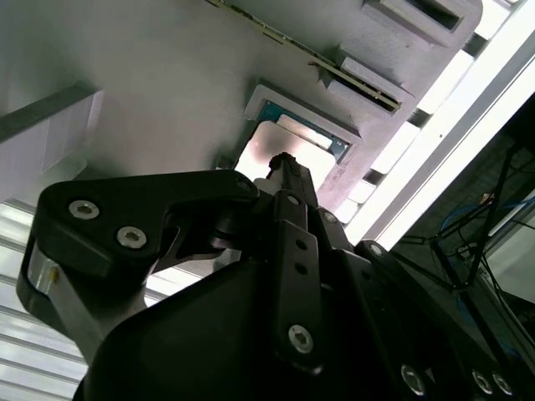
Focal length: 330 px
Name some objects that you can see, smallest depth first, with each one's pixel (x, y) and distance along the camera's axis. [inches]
black metal frame: [304, 312], 2.9 in
black metal frame: [490, 205], 39.3 in

